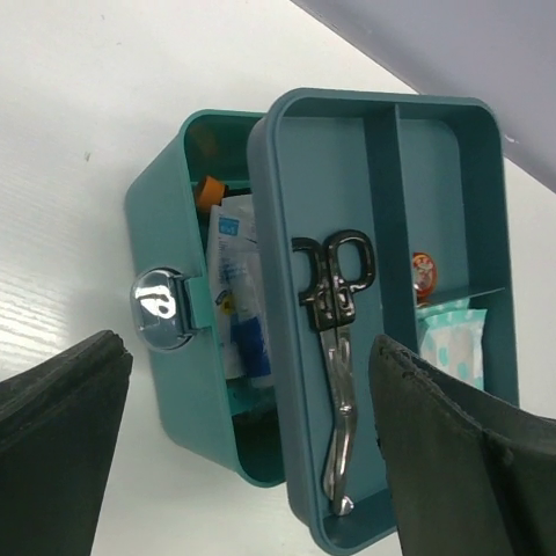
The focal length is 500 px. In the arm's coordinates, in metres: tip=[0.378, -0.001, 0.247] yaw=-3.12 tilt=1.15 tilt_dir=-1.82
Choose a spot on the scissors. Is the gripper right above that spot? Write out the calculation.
Scissors: pixel (328, 295)
Where the gripper would land: (81, 359)
Error right in the image ~ 0.084 m
Error up in the image ~ 0.029 m
Image right, in the arm's axes = (cos(yaw), sin(yaw)) = (cos(-3.12), sin(-3.12)) = (-1.000, -0.022)
Image up, in the arm's axes = (-sin(yaw), cos(yaw)) = (0.022, -1.000)
Move = error right * image right + error up * image up = 0.084 * (-1.000, -0.022) + 0.029 * (0.022, -1.000) = (-0.083, -0.031) m
Goal = tip + move = (0.378, -0.001) + (-0.083, -0.031) = (0.295, -0.032) m
Length of the move = sqrt((-0.083)**2 + (-0.031)**2) = 0.089 m
Lined up (within 0.02 m)? 0.089 >= 0.02, so no
